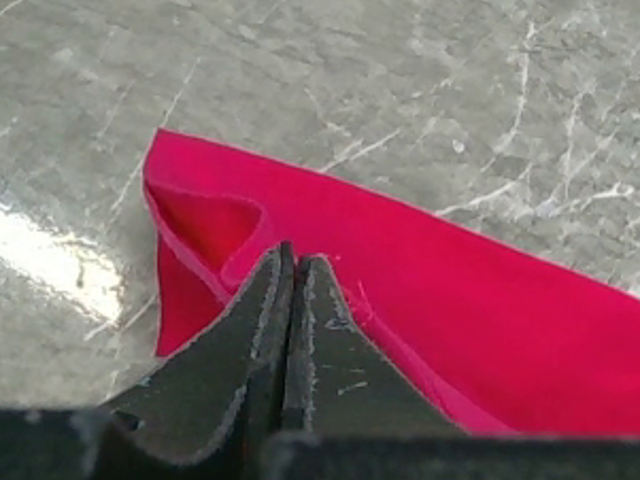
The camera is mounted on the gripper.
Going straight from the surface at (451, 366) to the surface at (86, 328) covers 17.1cm.
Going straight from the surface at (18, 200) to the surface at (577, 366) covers 27.9cm.
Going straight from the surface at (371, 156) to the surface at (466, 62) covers 8.2cm.
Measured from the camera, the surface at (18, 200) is 37.7cm away.
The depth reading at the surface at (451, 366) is 40.4cm.
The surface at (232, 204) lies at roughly 38.0cm from the camera.
